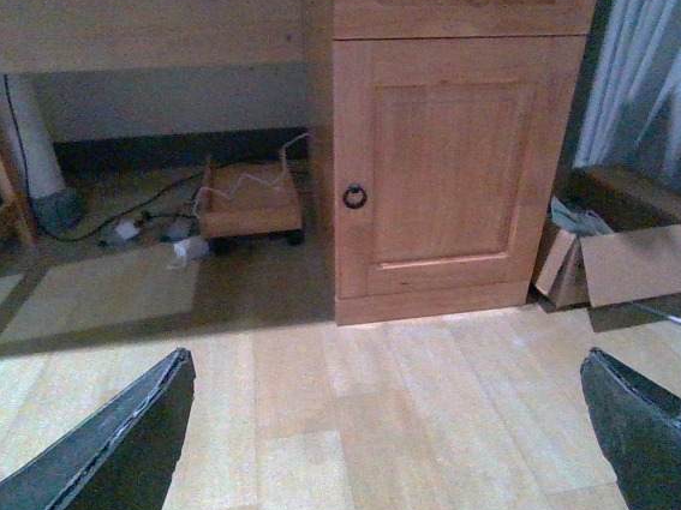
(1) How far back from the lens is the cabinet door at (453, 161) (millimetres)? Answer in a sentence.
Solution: It's roughly 823 mm from the lens.
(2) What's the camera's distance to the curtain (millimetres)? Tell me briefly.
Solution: Depth: 990 mm.
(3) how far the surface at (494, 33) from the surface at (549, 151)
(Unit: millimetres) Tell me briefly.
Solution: Approximately 229 mm.
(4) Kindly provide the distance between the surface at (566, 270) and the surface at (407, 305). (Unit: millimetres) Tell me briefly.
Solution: About 307 mm, straight-line.
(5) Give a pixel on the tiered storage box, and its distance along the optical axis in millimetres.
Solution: This photo doesn't show any tiered storage box.
